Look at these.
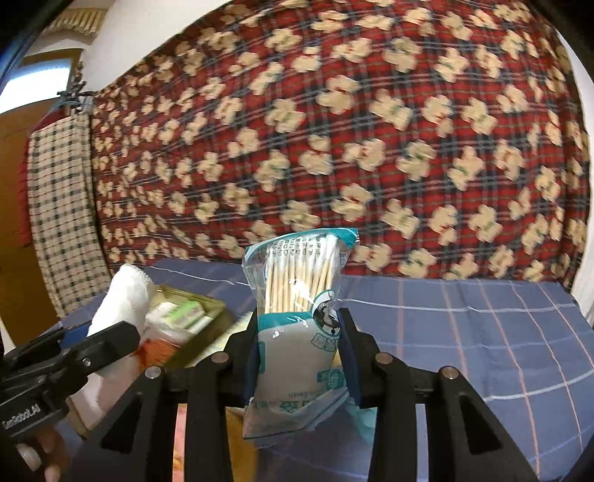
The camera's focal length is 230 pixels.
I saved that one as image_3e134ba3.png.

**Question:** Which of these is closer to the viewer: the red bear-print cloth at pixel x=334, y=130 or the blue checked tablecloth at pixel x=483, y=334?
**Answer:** blue checked tablecloth

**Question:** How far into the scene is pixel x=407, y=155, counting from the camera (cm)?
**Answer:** 34.1

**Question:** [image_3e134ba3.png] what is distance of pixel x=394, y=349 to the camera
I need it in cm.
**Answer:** 25.9

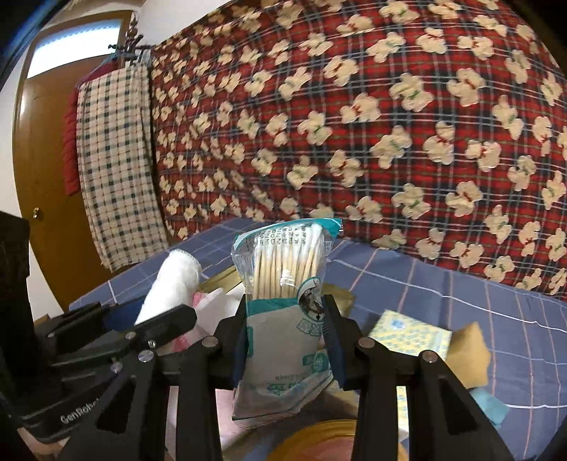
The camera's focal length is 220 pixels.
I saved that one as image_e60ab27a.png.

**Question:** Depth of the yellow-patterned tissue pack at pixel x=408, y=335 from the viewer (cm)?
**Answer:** 18.6

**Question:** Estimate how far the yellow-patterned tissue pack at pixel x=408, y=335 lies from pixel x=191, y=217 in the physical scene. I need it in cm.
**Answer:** 86.6

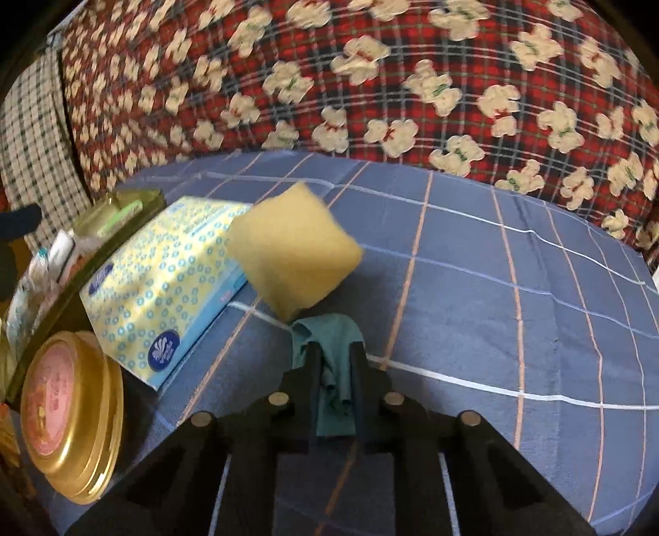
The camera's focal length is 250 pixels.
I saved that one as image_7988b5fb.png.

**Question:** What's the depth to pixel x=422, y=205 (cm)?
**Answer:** 24.6

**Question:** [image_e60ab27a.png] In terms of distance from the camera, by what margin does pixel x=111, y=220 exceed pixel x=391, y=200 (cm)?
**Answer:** 38.8

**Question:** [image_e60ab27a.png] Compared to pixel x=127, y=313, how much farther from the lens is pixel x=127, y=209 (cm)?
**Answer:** 67.3

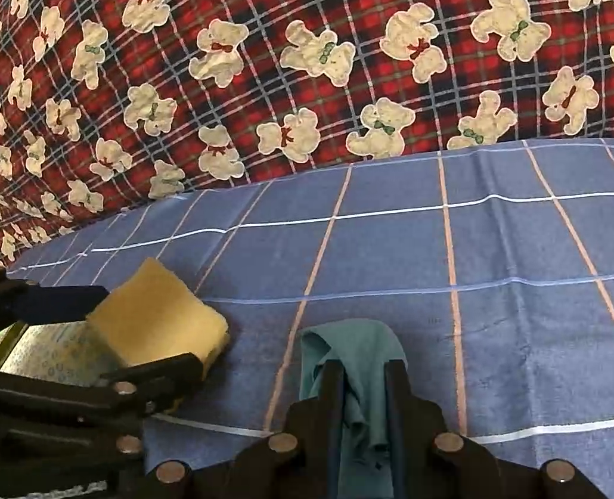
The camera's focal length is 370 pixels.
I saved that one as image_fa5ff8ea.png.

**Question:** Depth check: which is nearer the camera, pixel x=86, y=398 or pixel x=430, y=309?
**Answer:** pixel x=86, y=398

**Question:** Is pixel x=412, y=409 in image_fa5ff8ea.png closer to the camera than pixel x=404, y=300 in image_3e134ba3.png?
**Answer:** yes

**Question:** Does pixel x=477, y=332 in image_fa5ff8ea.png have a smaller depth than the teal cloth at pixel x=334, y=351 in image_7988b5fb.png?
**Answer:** no

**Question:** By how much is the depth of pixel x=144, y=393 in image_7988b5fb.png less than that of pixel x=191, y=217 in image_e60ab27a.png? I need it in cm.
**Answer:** 73.3

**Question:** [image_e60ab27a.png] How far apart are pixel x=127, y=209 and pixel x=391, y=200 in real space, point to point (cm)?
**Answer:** 102.1

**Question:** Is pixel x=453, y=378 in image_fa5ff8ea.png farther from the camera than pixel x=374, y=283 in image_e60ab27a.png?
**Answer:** no

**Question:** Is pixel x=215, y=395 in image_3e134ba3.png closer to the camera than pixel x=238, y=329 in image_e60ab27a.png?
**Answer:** yes

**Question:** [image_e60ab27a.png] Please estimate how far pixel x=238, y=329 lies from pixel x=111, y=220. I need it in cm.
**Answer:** 105.1

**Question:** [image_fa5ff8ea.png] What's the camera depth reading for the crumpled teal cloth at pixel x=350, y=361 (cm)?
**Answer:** 11.5

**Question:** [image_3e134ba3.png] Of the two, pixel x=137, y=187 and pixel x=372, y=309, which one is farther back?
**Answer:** pixel x=137, y=187

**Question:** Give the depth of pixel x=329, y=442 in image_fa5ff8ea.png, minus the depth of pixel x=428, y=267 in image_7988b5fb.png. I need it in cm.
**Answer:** -10.3

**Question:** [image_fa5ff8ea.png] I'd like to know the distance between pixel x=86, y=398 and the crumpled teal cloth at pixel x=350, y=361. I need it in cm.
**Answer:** 8.6

